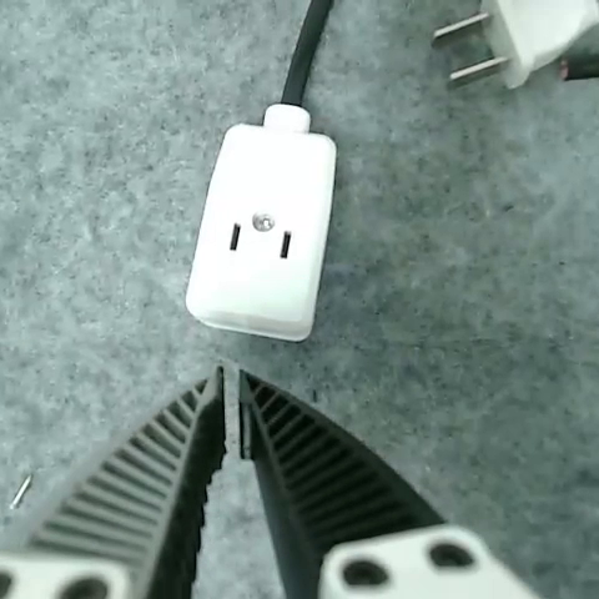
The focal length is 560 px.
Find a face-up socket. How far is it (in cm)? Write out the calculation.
Location: (262, 238)
Edges: (245, 332), (284, 104)
Apparent size = √((284 - 245)² + (332 - 104)²) = 231 px
True size ≈ 5.8 cm
Depth = focal length · true size / apparent size = 560 · 5.8 / 231 = 14.1 cm
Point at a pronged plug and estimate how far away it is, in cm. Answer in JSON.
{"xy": [514, 25], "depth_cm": 13.7}
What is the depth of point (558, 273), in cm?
14.7
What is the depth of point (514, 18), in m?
0.138
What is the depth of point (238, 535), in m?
0.150
